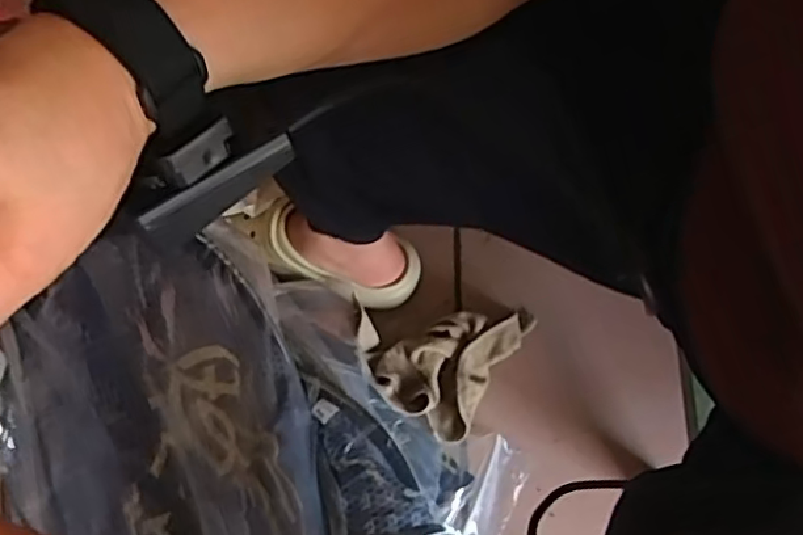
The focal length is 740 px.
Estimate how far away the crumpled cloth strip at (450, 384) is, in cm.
78.5
